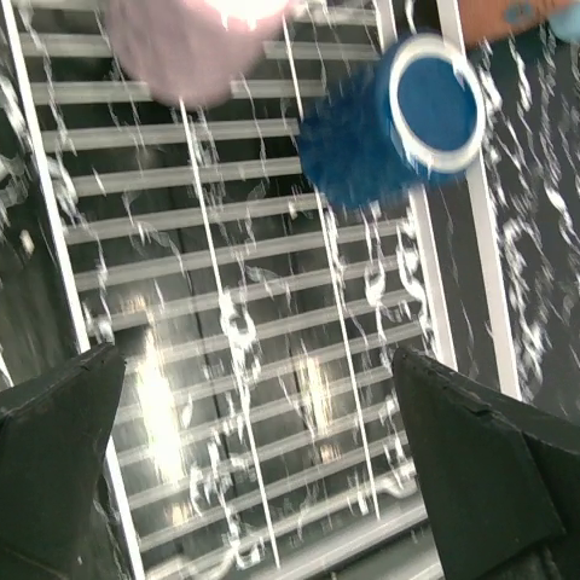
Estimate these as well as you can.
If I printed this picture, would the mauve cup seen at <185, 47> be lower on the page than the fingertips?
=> No.
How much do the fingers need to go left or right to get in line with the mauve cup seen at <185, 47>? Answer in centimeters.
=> Roughly 3.9 centimeters to the left.
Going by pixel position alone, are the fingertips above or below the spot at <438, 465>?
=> In the image, the fingertips are above the spot at <438, 465>.
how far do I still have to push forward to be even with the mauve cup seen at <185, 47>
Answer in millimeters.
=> Approximately 157 millimeters.
